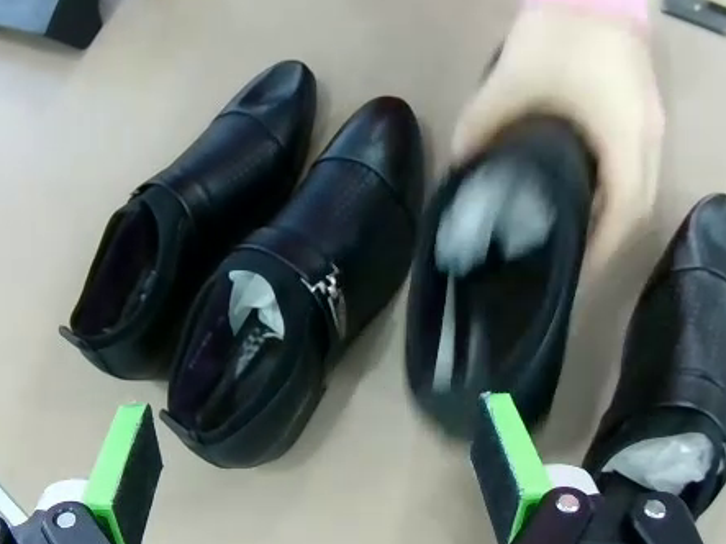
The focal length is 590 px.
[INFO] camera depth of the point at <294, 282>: 326 mm
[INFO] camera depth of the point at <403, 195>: 386 mm
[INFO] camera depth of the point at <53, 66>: 583 mm
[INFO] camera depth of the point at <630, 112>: 243 mm
